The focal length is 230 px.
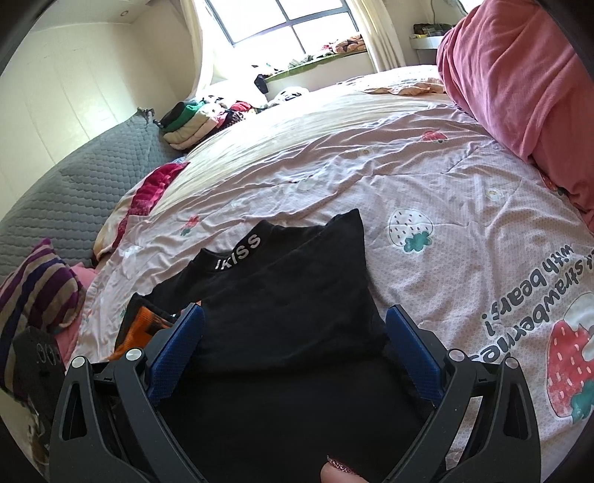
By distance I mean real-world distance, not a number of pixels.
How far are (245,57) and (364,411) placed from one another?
10.802 ft

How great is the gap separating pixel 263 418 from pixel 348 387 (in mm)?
82

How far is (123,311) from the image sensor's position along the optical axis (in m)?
0.413

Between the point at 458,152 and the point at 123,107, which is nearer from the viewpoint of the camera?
the point at 458,152

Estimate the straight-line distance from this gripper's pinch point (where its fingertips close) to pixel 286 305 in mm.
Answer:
122

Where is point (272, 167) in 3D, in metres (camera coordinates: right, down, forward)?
(-0.056, -0.187, 0.537)

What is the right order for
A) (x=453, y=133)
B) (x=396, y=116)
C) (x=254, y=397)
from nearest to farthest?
(x=254, y=397) → (x=453, y=133) → (x=396, y=116)

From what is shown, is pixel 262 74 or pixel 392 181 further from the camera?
pixel 262 74

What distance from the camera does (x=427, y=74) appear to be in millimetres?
786

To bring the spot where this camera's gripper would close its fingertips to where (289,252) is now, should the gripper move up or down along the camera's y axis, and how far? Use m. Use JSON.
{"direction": "up", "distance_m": 0.026}

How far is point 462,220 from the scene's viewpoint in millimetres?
219

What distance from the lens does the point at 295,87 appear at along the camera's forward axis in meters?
2.077

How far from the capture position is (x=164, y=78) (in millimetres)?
1925

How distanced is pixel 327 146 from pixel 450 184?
0.306 meters

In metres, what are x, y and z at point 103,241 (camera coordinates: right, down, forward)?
(-0.863, -0.012, 0.758)

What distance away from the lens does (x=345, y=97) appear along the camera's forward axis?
0.876m

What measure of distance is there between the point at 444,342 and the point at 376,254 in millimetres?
127

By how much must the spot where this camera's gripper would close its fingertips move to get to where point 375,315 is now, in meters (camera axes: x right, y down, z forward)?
(0.071, 0.028, 0.060)

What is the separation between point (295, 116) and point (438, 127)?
678 millimetres

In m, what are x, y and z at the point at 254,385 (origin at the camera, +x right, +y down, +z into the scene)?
(-0.040, 0.137, 0.188)

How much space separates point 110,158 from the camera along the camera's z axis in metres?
1.038

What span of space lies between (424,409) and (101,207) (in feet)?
4.812

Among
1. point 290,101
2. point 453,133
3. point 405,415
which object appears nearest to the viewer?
point 405,415

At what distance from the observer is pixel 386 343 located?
0.542 feet

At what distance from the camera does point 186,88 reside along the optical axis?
207.3 centimetres

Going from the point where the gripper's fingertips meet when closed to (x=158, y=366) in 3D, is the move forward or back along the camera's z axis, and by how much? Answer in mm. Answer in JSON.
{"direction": "back", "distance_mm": 65}

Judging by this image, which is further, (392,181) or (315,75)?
(315,75)
